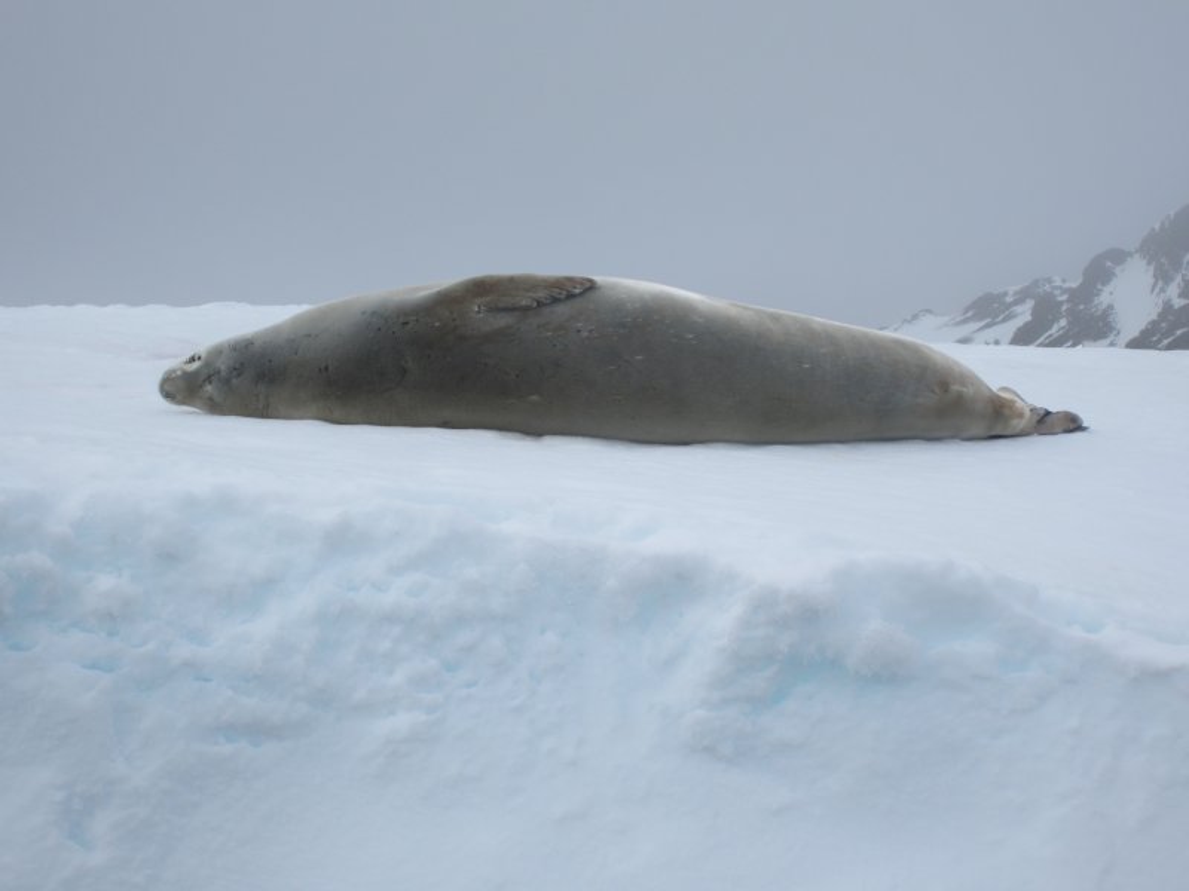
**Estimate how far from the lens the seal seen at 598,371 is.**
About 8.5 ft.

**Estimate how far from the lens the spot at pixel 749,631 is.**
About 5.1 ft.

**Estimate how far from the lens the spot at pixel 653,624 is.**
About 5.3 ft.

